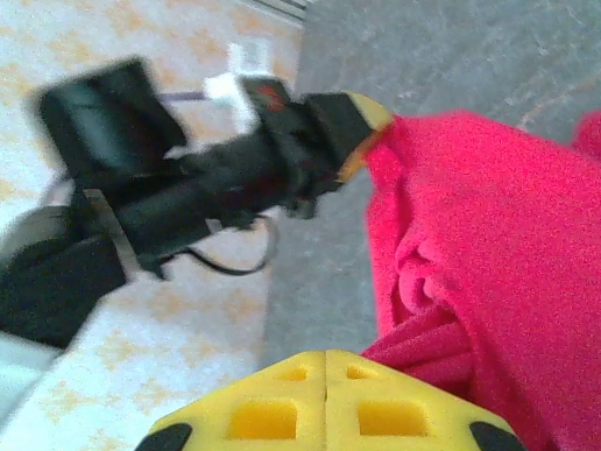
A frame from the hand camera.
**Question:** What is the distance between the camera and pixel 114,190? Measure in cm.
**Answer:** 27.6 cm.

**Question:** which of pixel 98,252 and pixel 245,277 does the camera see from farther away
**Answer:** Pixel 245,277.

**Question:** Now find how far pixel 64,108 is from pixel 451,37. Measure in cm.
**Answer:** 38.9 cm.

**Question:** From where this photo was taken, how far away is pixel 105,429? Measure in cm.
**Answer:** 69.8 cm.

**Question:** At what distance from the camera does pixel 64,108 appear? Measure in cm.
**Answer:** 24.8 cm.

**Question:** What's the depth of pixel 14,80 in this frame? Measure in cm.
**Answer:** 62.4 cm.

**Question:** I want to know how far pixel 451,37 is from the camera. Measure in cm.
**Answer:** 46.8 cm.

